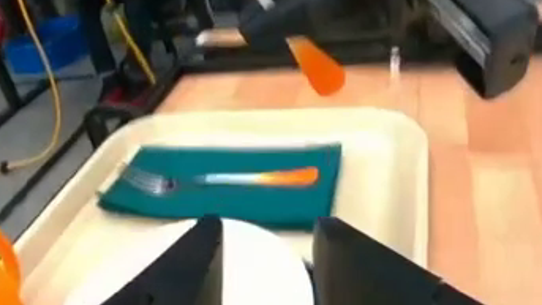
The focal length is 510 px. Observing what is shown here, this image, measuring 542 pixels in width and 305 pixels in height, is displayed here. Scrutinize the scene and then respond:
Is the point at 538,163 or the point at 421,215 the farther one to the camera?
the point at 538,163

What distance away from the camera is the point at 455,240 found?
0.42m

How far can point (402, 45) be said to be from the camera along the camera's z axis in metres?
0.68

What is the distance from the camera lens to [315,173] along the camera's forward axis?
0.49 meters

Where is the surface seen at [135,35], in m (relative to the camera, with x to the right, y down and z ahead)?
(-0.563, -0.483, 2.062)

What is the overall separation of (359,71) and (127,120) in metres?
0.31

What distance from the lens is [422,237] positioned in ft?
1.29

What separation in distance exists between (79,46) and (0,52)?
0.51 metres

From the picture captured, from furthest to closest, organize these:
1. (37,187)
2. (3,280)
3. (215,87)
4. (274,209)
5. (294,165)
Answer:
(37,187) > (215,87) > (294,165) > (274,209) > (3,280)

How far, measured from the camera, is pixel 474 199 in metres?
0.46

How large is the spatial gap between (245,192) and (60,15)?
335.2 cm

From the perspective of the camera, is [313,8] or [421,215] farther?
[421,215]

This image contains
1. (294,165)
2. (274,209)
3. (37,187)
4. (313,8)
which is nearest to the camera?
(313,8)

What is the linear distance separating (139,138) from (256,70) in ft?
0.72

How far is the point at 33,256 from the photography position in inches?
17.39

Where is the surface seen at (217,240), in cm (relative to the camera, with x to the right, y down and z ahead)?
(-1.0, 1.6, 9.2)

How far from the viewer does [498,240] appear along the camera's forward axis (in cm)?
41.3

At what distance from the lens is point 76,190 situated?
50.9 centimetres

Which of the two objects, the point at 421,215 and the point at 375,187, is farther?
the point at 375,187

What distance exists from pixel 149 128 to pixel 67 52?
9.496 feet

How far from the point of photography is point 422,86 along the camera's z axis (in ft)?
2.06

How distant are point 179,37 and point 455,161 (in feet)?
9.08

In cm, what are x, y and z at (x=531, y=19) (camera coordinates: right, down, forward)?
(11.3, -5.8, 23.9)
